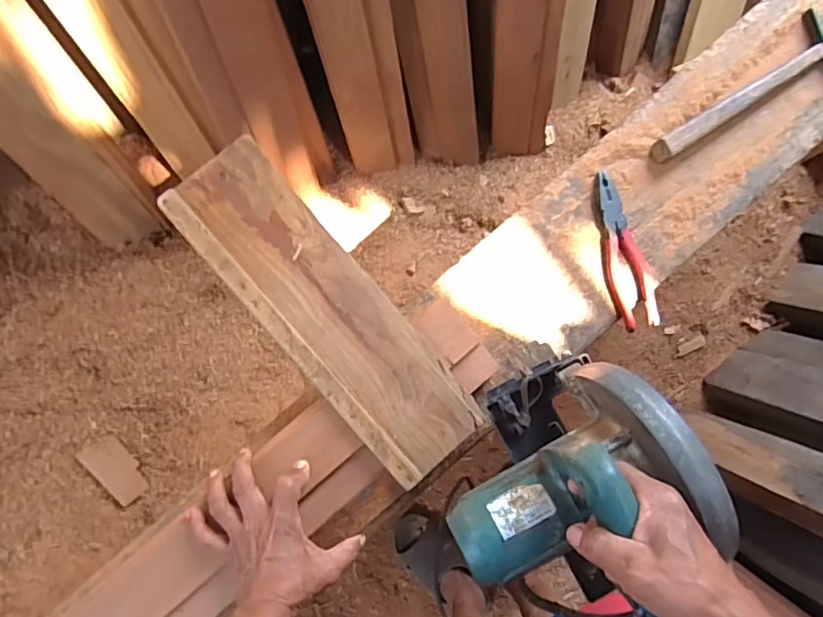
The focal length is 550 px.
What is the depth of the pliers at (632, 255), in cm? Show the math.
Edges: (599, 170), (651, 325)
Real size parallel to the image plane ~ 19.7 cm
Size in the image = sqrt((651 - 599)**2 + (325 - 170)**2) = 163 px
Depth = focal length * real size / size in the image = 550 * 19.7 / 163 = 66.5 cm
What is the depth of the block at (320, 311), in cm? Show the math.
Edges: (199, 167), (448, 455)
Real size parallel to the image plane ~ 40.6 cm
Size in the image = sqrt((448 - 199)**2 + (455 - 167)**2) = 381 px
Depth = focal length * real size / size in the image = 550 * 40.6 / 381 = 58.6 cm
